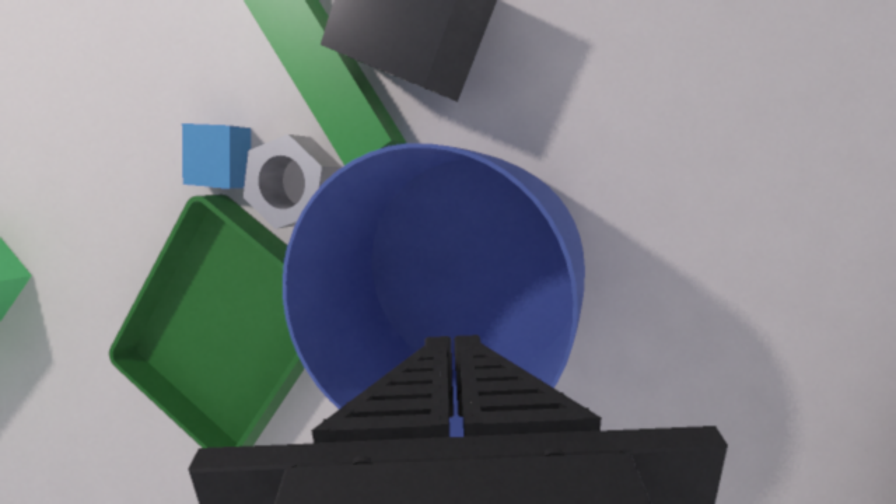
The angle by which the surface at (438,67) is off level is 89 degrees.
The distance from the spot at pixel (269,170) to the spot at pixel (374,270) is 7.0 centimeters.
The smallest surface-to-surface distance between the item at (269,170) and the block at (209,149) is 1.1 centimeters.
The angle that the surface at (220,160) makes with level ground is 0 degrees.
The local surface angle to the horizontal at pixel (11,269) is 90 degrees.
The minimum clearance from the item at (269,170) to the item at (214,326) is 1.2 centimeters.
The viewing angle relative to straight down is 19 degrees.
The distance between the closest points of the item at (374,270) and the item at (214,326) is 1.9 centimeters.
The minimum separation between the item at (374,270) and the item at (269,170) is 2.4 centimeters.
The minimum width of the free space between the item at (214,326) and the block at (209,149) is 0.4 centimeters.
